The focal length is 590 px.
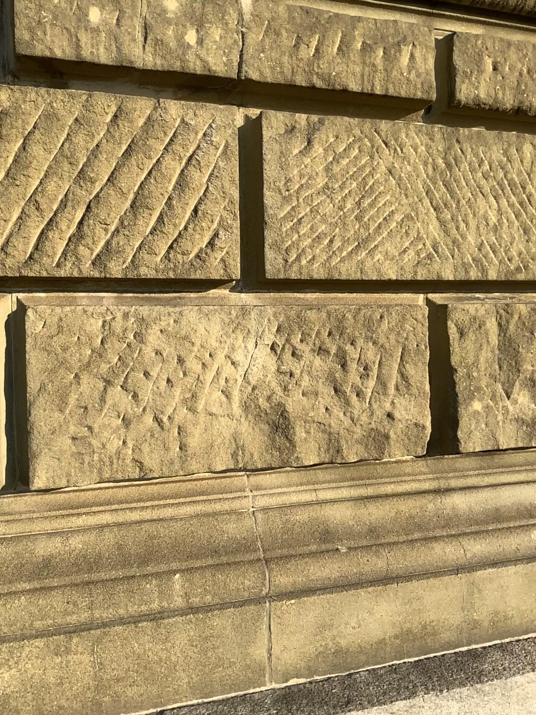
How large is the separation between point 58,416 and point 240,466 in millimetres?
490

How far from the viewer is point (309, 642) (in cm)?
153

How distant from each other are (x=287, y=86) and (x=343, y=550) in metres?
1.25

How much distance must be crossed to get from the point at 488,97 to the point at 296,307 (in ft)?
2.82

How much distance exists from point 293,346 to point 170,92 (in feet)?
2.36

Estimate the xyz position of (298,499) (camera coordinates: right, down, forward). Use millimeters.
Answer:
(89, 422, 1665)

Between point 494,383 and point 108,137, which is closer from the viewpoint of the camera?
point 108,137

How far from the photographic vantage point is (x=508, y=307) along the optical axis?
1.78m

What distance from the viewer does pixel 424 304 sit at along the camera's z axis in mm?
1796

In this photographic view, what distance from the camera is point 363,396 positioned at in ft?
5.47

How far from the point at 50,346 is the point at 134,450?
327 mm

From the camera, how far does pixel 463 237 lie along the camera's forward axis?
174 centimetres

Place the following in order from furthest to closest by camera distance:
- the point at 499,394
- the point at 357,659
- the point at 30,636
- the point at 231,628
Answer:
the point at 499,394, the point at 357,659, the point at 231,628, the point at 30,636

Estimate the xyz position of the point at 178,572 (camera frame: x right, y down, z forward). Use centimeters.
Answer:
(-21, 54, 144)

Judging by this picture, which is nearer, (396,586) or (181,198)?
(181,198)

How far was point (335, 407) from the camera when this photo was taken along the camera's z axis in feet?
5.39

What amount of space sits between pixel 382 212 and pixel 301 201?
0.79ft

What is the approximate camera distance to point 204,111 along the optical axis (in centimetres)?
151

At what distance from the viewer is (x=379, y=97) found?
171cm

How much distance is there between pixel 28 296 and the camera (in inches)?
58.0

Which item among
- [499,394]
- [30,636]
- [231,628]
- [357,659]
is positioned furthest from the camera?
[499,394]

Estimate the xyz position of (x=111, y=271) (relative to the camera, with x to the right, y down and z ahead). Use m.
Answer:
(-0.38, -0.19, 1.46)

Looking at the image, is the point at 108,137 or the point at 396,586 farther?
the point at 396,586
